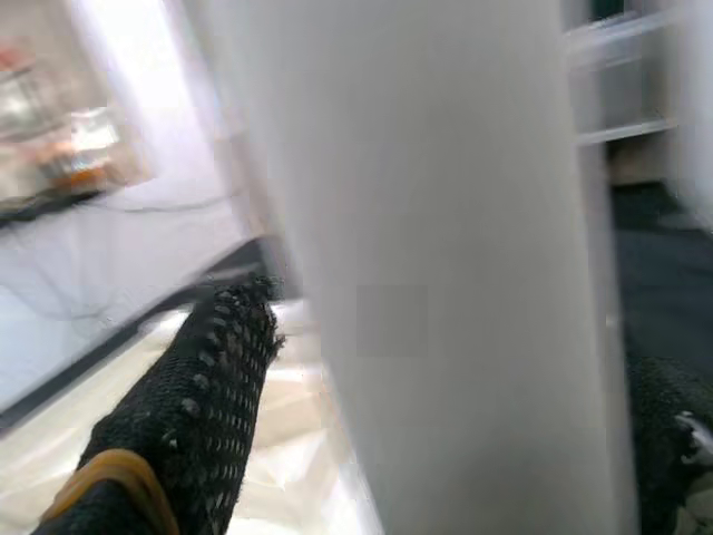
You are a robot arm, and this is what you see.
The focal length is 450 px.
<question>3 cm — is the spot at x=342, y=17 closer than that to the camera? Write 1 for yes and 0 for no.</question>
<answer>0</answer>
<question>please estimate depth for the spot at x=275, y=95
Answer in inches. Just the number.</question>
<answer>1.7</answer>
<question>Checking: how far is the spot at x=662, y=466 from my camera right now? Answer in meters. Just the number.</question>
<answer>0.062</answer>
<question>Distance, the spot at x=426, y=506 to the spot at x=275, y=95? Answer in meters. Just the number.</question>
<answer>0.054</answer>
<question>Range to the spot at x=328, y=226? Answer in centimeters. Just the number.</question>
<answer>4.7</answer>
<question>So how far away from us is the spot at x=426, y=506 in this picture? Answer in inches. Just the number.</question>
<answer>2.4</answer>
